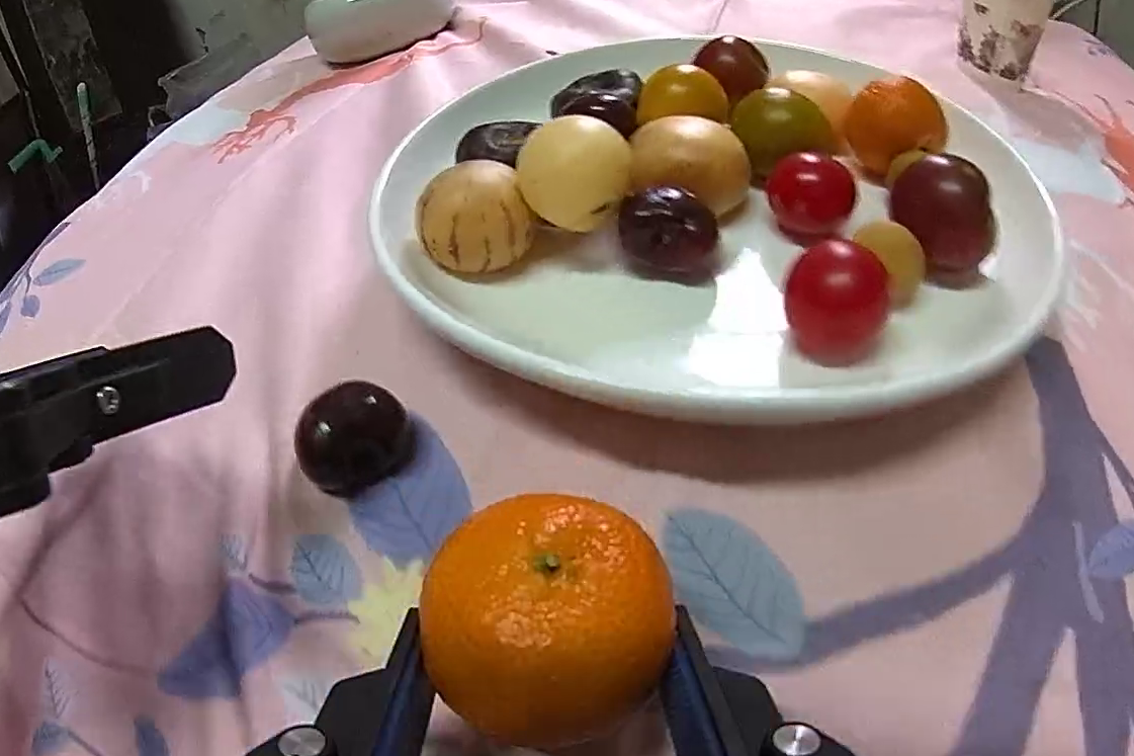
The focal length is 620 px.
If I'm facing the camera, should I look to my left or right of the orange near column 545, row 607 to find the dark red fruit near column 354, row 433?
(A) left
(B) right
B
Treating the picture as a map oriented with north at the top, which is further south: the tomato near column 838, row 287 or the dark red fruit near column 354, row 433?
(A) the tomato
(B) the dark red fruit
B
If detections are sorted by top-left-origin y in descending order, which comes first, the dark red fruit near column 354, row 433 or the orange near column 545, row 607?
(A) the orange
(B) the dark red fruit
A
Suppose both were swapped for identical balls at the same spots. Which ball would appear tinier, the orange near column 545, row 607 or the dark red fruit near column 354, row 433?
(A) the dark red fruit
(B) the orange
A
After turning this image 90 degrees to the right, is the dark red fruit near column 354, row 433 in the bottom or top half?
(A) top
(B) bottom
A
Which would survive longer if the image were gradually cropped from the right: the orange near column 545, row 607 or the tomato near column 838, row 287?
(A) the tomato
(B) the orange
B
